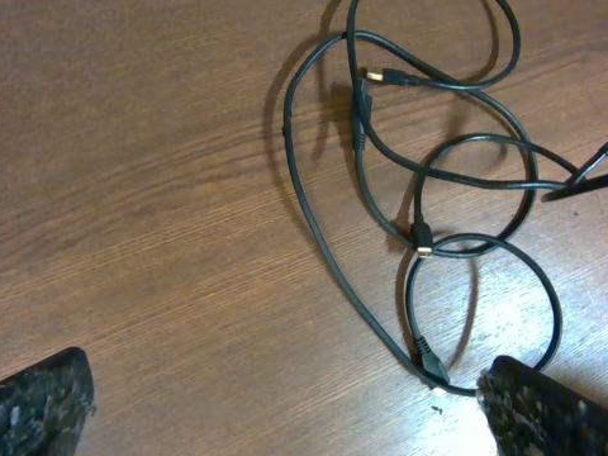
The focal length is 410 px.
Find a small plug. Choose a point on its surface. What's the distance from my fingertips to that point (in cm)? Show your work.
Where the fingertips would meet: pixel (293, 374), depth ≈ 9.5 cm
Small plug: pixel (432, 365), depth ≈ 31.0 cm
Ahead = object depth − fingertip depth = 31.0 − 9.5 = 21.5 cm
Right of the fingertips ≈ 10.3 cm
Down from the fingertips ≈ 7.0 cm
Total distance = √(ahead² + right² + down²) = √(21.5² + 10.3² + 7.0²) = 24.8 cm
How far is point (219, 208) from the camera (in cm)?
29.1
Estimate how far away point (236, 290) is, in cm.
28.6
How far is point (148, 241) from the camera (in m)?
0.28
